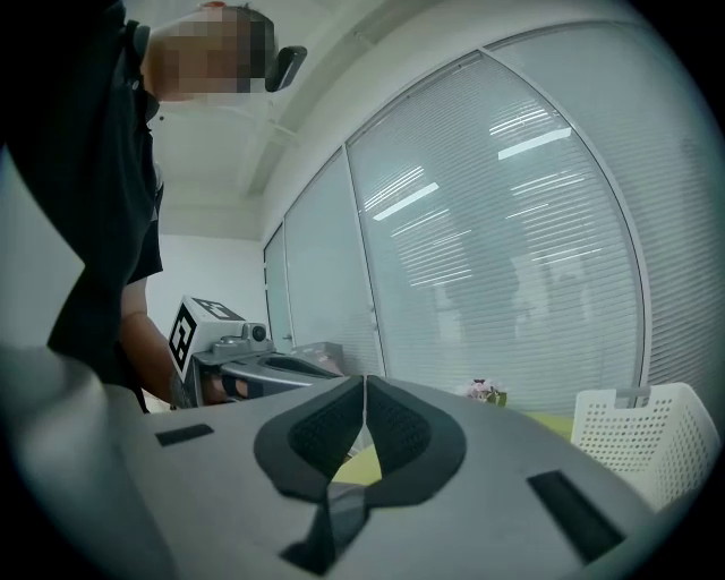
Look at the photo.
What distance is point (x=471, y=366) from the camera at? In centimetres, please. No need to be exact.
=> 57 cm
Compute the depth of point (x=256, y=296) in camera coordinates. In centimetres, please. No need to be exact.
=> 223 cm
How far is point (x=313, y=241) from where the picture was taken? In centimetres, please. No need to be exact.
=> 131 cm
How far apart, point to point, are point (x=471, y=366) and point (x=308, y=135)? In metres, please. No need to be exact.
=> 2.40 m
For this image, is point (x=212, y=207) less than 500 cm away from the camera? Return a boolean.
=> true
